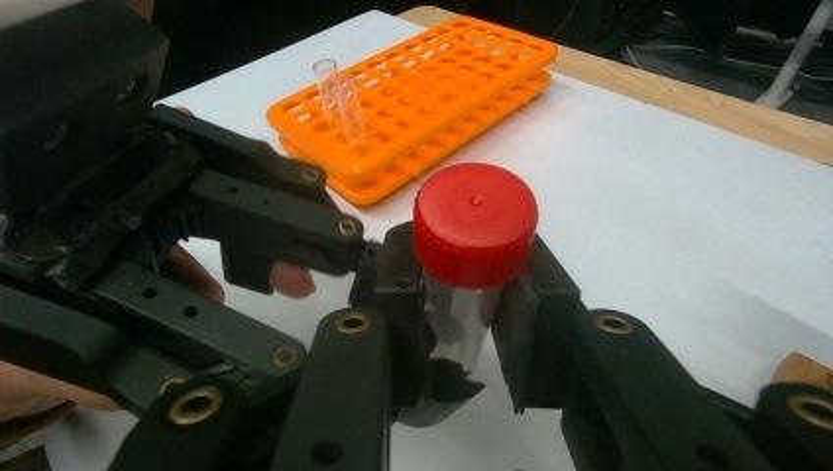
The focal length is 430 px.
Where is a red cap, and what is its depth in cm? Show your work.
Position in the image: (476, 209)
Endpoints: (476, 163), (476, 287)
Apparent size = 287 − 163 = 124 px
Real size ≈ 2.3 cm
Depth = focal length × real size / apparent size = 430 × 2.3 / 124 = 8.0 cm
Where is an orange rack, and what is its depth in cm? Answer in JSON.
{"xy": [454, 77], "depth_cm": 36.0}
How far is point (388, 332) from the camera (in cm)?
7.1
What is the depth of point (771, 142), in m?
0.372
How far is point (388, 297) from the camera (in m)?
0.076
